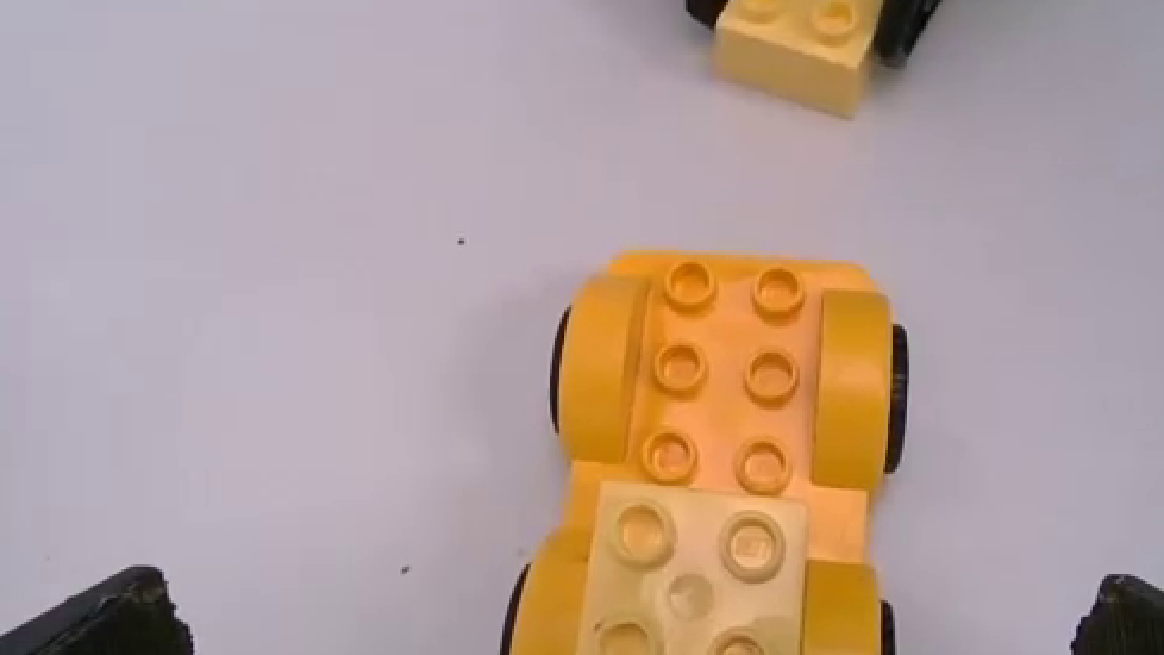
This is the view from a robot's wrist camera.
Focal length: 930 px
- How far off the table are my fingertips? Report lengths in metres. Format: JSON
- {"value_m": 0.079}
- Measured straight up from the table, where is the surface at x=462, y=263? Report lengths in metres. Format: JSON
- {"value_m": 0.000}
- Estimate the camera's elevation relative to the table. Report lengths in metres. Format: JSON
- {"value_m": 0.179}
